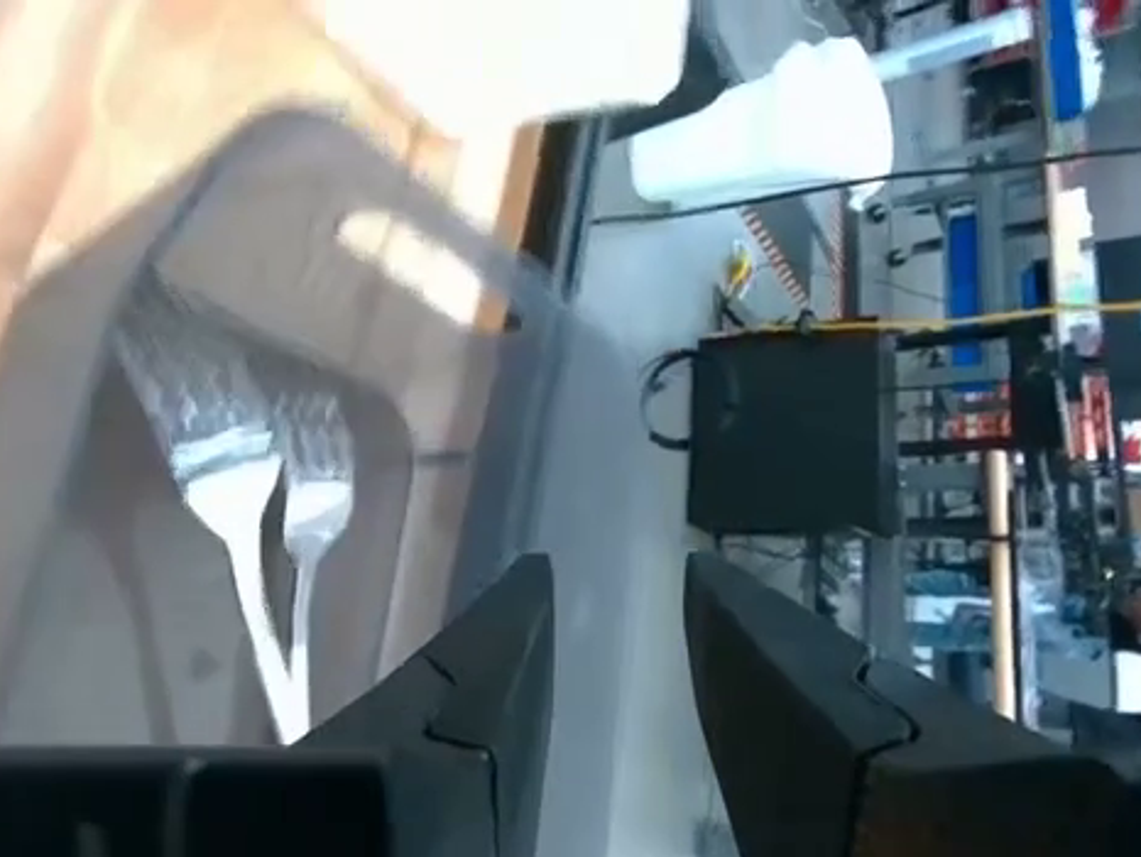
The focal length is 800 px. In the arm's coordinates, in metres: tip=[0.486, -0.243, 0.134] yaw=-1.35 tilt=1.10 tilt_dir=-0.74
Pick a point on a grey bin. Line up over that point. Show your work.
Grey bin: pixel (47, 466)
Going straight down, the gripper lands at: (110, 579)
Error right in the picture ≈ -0.016 m
Error up in the picture ≈ 0.023 m
Picture right, in the arm's axes = (cos(yaw), sin(yaw)) = (cos(-1.35), sin(-1.35)) = (0.219, -0.976)
Picture up, in the arm's axes = (-sin(yaw), cos(yaw)) = (0.976, 0.219)
Move = error right × picture right + error up × picture up = -0.016 × (0.219, -0.976) + 0.023 × (0.976, 0.219) = (0.019, 0.021) m
Target = tip + move = (0.486, -0.243) + (0.019, 0.021) = (0.505, -0.222) m
Length of the move = √(0.019² + 0.021²) = 0.028 m
Lined up to begin with (within 0.02 m)? 0.028 ≥ 0.02, so no
